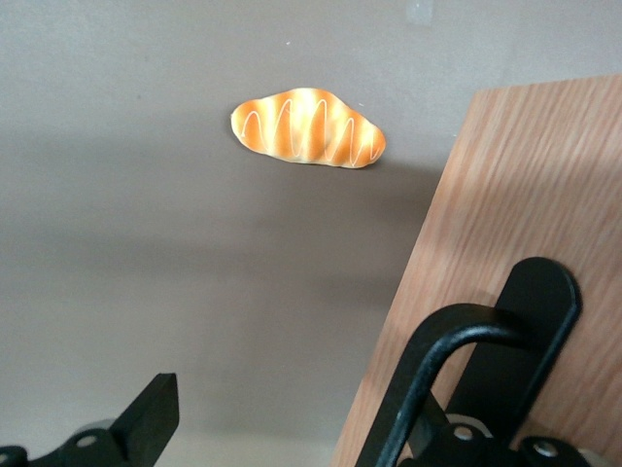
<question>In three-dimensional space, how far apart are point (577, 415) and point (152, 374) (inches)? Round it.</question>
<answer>16 inches</answer>
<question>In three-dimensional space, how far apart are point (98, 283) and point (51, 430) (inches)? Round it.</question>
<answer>7 inches</answer>
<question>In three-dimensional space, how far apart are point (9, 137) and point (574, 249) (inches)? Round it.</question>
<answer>16 inches</answer>
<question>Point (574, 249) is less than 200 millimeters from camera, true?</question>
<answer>yes</answer>
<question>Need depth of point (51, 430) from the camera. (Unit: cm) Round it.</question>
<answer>41 centimeters</answer>
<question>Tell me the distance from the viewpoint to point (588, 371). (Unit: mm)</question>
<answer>108 millimeters</answer>
